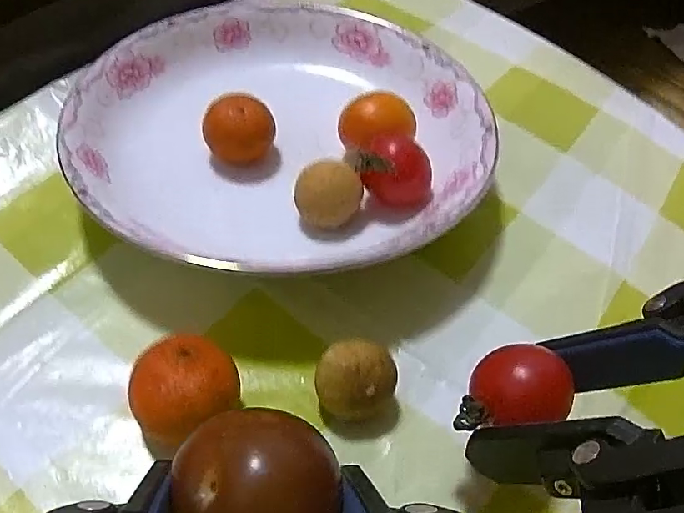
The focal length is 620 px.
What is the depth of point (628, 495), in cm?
10.8
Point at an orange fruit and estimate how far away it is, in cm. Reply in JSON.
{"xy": [185, 380], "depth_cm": 18.0}
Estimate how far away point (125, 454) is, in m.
0.195
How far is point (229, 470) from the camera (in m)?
0.134
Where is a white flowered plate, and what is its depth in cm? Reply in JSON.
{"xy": [134, 158], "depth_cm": 25.9}
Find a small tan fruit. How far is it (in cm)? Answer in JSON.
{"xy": [357, 373], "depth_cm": 18.9}
